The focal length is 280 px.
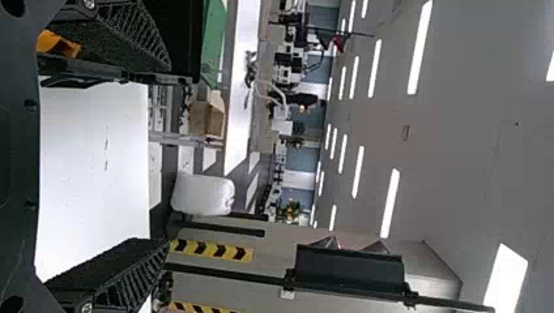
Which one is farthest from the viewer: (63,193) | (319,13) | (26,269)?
(319,13)

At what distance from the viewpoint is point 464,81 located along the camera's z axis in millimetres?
2883

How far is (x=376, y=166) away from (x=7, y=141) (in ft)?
18.545

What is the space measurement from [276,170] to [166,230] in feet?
24.308

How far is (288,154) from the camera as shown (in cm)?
984.9

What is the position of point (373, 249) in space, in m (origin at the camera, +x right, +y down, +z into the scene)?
(0.696, 0.689, 2.049)

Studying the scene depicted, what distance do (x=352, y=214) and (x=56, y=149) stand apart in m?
6.920

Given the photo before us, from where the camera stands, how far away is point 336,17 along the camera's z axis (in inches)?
383.69

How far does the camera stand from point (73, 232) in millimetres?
432

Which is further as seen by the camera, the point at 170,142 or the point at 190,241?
the point at 190,241

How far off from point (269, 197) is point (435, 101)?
6.851 m

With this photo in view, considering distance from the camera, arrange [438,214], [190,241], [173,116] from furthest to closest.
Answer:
[438,214], [190,241], [173,116]

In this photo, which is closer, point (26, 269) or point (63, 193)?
point (26, 269)

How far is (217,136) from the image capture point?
323.9 centimetres

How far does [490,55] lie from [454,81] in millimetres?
547

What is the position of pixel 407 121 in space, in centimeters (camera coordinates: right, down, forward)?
(195.3, -50.2, 424.8)

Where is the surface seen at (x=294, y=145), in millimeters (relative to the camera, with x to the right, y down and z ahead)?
(606, -340, 9843)

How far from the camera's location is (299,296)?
8.683 ft

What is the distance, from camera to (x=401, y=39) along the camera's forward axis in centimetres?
491.2

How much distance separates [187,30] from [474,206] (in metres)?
2.816

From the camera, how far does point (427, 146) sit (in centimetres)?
346.5

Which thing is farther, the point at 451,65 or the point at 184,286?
the point at 451,65

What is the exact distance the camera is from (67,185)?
0.409 metres
